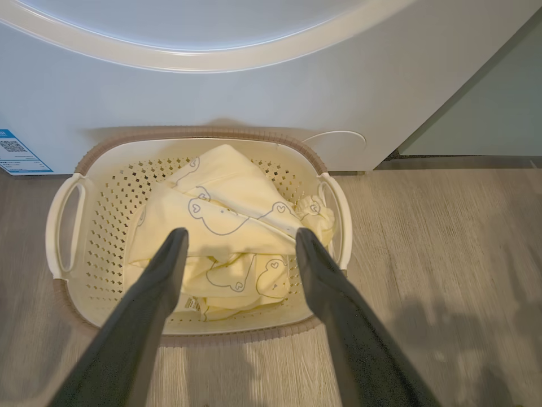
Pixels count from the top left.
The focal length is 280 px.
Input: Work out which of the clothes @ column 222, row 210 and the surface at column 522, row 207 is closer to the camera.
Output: the clothes @ column 222, row 210
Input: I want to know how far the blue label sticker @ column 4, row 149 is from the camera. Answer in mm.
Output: 330mm
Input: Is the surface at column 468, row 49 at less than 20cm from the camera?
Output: no
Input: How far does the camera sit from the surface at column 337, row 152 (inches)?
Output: 16.9in
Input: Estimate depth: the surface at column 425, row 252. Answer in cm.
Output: 49.5cm
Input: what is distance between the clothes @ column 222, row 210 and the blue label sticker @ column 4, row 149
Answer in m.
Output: 0.318m
